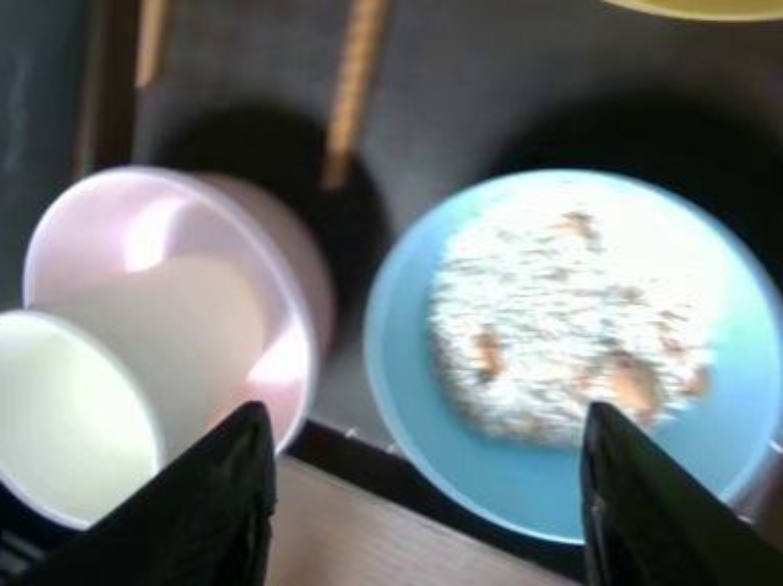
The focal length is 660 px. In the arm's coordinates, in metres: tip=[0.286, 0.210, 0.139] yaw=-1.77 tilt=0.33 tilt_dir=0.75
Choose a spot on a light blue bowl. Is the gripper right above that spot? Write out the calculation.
Light blue bowl: pixel (513, 481)
Going straight down, the gripper lands at: (528, 236)
Error right in the picture ≈ -0.001 m
Error up in the picture ≈ -0.087 m
Picture right, in the arm's axes = (cos(yaw), sin(yaw)) = (cos(-1.77), sin(-1.77)) = (-0.198, -0.980)
Picture up, in the arm's axes = (-sin(yaw), cos(yaw)) = (0.980, -0.198)
Move = error right × picture right + error up × picture up = -0.001 × (-0.198, -0.980) + (-0.087) × (0.980, -0.198) = (-0.085, 0.018) m
Target = tip + move = (0.286, 0.210) + (-0.085, 0.018) = (0.201, 0.228) m
Length of the move = √((-0.085)² + 0.018²) = 0.087 m
Lined up (within 0.02 m)? 0.087 ≥ 0.02, so no
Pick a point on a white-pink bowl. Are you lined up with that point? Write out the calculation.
White-pink bowl: pixel (137, 216)
Going straight down, the gripper lands at: (528, 236)
Error right in the picture ≈ -0.155 m
Error up in the picture ≈ -0.005 m, ignoring height (the point only appears above the landing spot because of the viewpoint)
Picture right, in the arm's axes = (cos(yaw), sin(yaw)) = (cos(-1.77), sin(-1.77)) = (-0.198, -0.980)
Picture up, in the arm's axes = (-sin(yaw), cos(yaw)) = (0.980, -0.198)
Move = error right × picture right + error up × picture up = -0.155 × (-0.198, -0.980) + (-0.005) × (0.980, -0.198) = (0.026, 0.153) m
Target = tip + move = (0.286, 0.210) + (0.026, 0.153) = (0.312, 0.363) m
Length of the move = √(0.026² + 0.153²) = 0.155 m
Lined up (within 0.02 m)? 0.155 ≥ 0.02, so no
